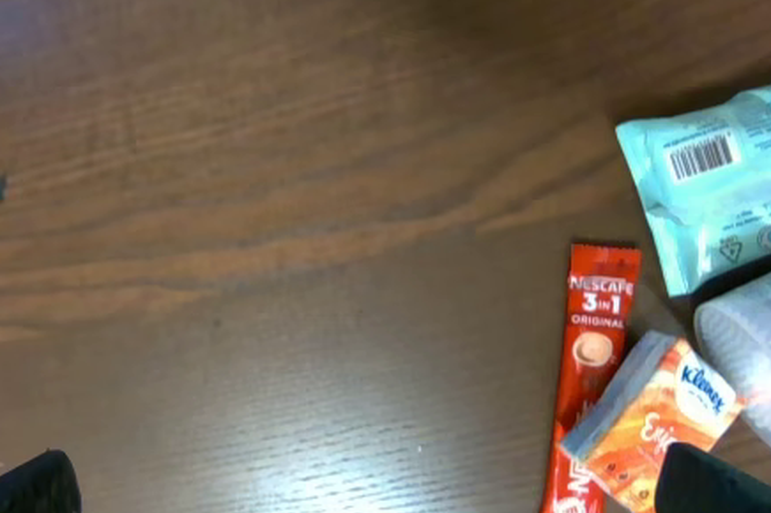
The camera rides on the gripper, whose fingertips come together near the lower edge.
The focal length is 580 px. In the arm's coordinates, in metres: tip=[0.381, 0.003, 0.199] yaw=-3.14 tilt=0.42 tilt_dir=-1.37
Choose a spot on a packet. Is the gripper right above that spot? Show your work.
Packet: at (761, 168)
Where the gripper would land: (393, 348)
Offset right in the image: about 0.164 m
Offset up in the image: about 0.087 m
Image right, in the arm's axes = (cos(yaw), sin(yaw)) = (cos(-3.14), sin(-3.14)) = (-1.000, -0.002)
Image up, in the arm's axes = (-sin(yaw), cos(yaw)) = (0.002, -1.000)
Move = offset right * image right + offset up * image up = 0.164 * (-1.000, -0.002) + 0.087 * (0.002, -1.000) = (-0.164, -0.087) m
New position = tip + move = (0.381, 0.003) + (-0.164, -0.087) = (0.217, -0.084) m
Distance to move = sqrt((-0.164)^2 + (-0.087)^2) = 0.186 m
Lined up (within 0.02 m)? 0.186 >= 0.02, so no
